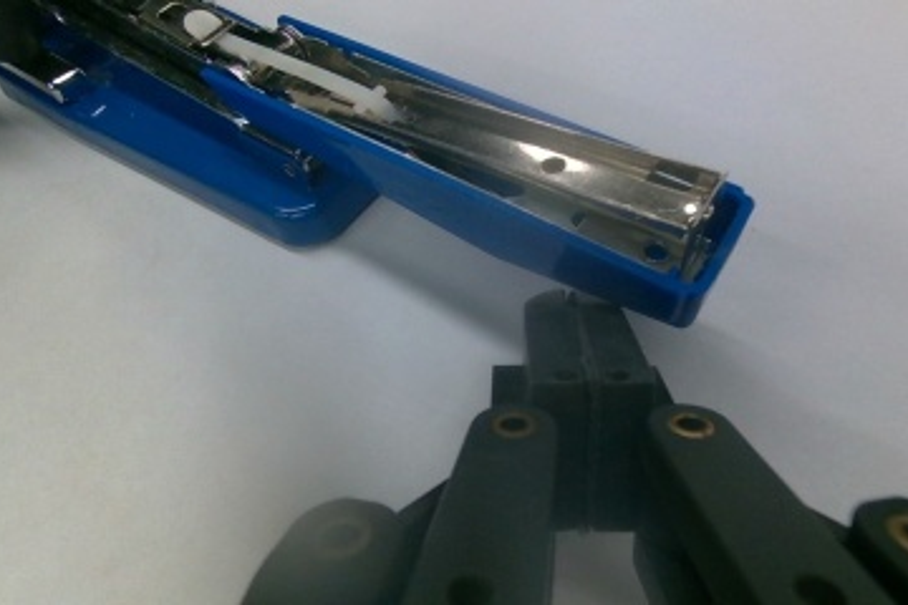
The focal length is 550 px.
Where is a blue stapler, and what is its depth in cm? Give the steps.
Location: (283, 119)
Opposite edges: (335, 235), (398, 59)
Apparent span = sqrt((398 - 335)**2 + (235 - 59)**2) = 187 px
True span ~ 4.2 cm
Depth = focal length * true span / apparent span = 550 * 4.2 / 187 = 12.4 cm
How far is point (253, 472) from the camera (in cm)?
10.4
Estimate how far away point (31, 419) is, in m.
0.11
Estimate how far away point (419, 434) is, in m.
0.11
